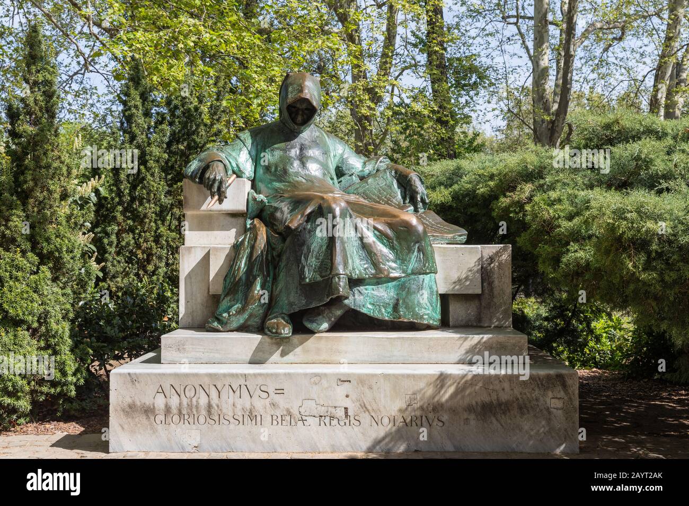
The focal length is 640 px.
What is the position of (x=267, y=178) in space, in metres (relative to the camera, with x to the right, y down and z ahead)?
(-0.63, -0.61, 5.26)

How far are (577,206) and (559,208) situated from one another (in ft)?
0.85

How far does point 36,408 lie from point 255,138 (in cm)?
285

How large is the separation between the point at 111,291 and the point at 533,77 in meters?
9.22

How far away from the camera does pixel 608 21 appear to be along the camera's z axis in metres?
13.8

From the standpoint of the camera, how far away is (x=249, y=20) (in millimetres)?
11523

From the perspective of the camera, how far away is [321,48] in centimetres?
1128

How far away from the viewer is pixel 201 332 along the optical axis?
4.65 m

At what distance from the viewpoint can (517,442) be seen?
165 inches

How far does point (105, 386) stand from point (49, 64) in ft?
9.91

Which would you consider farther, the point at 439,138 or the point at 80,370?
the point at 439,138

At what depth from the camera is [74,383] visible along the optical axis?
215 inches

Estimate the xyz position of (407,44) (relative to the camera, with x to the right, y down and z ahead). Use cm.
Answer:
(140, -464, 1430)

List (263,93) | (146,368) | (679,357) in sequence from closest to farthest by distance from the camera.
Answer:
(146,368) < (679,357) < (263,93)

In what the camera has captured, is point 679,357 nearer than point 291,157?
No

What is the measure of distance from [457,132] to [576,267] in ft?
32.6

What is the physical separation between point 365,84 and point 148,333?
742 centimetres

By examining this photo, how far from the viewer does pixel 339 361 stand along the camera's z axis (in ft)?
14.6

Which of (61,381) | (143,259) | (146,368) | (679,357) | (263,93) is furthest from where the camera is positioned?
(263,93)

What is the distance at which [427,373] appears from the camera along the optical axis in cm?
420

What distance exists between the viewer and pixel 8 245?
5168mm

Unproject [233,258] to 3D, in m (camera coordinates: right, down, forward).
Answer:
(-0.83, 0.04, 4.80)

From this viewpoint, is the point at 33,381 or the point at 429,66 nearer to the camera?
the point at 33,381
